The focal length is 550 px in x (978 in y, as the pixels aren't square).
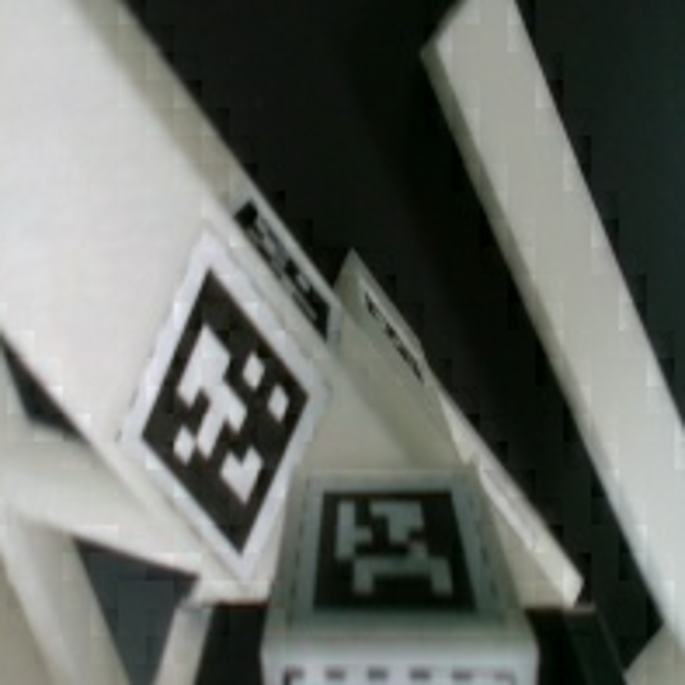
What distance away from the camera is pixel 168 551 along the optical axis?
99mm

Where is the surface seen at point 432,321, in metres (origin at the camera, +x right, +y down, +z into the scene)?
(0.031, -0.004, 0.190)

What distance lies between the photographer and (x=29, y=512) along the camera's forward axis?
0.329 feet

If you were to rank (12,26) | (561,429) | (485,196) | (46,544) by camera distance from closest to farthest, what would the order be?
(12,26) → (46,544) → (485,196) → (561,429)

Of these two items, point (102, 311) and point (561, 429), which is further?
point (561, 429)

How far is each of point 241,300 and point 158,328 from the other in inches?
0.53

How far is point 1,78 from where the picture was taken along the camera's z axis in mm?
82

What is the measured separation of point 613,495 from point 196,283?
14.5cm

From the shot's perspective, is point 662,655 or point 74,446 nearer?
point 74,446

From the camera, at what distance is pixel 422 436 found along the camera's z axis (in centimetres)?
10.2

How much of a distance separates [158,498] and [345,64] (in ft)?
0.376

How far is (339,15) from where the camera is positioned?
0.580ft

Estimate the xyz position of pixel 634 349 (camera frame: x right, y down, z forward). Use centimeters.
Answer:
(8.5, 0.1, 16.0)

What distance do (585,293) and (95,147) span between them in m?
0.131

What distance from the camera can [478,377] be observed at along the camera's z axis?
19.2 cm

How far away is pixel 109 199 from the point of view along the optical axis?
0.084 metres

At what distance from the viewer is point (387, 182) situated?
18.4 centimetres

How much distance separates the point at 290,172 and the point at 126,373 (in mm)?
103

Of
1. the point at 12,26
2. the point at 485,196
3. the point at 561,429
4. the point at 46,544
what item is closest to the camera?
the point at 12,26

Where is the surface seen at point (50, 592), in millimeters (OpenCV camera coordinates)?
(-54, 26, 103)

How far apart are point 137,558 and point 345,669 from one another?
162 mm

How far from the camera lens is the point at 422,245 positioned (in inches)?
7.34
